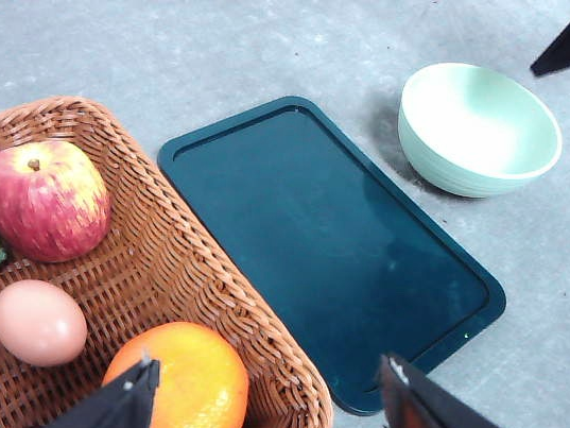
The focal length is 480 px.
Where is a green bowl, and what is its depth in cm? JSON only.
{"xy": [478, 126], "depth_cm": 49.2}
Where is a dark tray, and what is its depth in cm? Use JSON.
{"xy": [330, 239], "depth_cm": 38.3}
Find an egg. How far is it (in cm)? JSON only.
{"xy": [39, 322], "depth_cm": 26.6}
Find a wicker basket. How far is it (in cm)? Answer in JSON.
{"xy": [229, 308], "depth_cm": 28.4}
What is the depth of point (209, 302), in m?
0.296
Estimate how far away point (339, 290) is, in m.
0.360
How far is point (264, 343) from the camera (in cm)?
27.0
